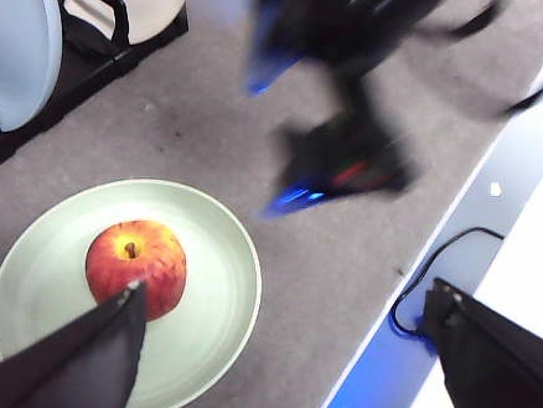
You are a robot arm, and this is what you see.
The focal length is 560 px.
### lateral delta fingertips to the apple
left by 11.1 centimeters

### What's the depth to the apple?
around 41.4 centimeters

